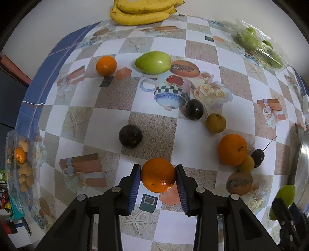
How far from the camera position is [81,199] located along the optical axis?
0.061 m

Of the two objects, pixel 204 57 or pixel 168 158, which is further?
pixel 204 57

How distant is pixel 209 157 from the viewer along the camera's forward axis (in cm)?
14.6

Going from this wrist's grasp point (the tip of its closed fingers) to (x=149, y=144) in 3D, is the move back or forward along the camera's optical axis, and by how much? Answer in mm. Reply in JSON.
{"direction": "forward", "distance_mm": 25}

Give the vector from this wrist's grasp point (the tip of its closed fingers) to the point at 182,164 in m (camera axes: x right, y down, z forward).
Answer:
(0.034, 0.002, 0.017)

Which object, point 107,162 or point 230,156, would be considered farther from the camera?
point 107,162

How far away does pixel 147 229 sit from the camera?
0.131 m

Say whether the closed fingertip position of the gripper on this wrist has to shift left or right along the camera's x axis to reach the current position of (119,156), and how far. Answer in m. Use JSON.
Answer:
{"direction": "left", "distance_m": 0.050}

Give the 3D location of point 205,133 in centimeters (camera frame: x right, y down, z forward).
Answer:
(6.7, -0.3, 15.3)

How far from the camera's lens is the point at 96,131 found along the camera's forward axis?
16.5 cm

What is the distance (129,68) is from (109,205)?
0.205m

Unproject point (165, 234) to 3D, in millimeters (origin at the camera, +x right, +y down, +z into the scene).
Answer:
(13, 142, 127)

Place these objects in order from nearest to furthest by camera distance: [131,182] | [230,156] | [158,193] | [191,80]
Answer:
[131,182] → [230,156] → [158,193] → [191,80]

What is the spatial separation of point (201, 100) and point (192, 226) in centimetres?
18.4

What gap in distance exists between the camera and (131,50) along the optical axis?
0.627 feet

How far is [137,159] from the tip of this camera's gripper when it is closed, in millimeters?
33

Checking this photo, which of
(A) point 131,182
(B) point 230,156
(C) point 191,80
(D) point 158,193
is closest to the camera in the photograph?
(A) point 131,182

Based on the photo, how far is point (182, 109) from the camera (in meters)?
0.162

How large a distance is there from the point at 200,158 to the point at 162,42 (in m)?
0.234

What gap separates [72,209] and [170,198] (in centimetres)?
11.9

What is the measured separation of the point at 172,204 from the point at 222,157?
8.8 centimetres

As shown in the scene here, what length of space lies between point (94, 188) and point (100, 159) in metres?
0.046

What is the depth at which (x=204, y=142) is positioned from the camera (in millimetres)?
151

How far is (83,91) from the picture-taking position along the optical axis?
183mm

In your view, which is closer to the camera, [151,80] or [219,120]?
[219,120]

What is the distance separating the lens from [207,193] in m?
0.073

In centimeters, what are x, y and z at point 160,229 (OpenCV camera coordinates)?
(0.5, 13.2, 12.9)
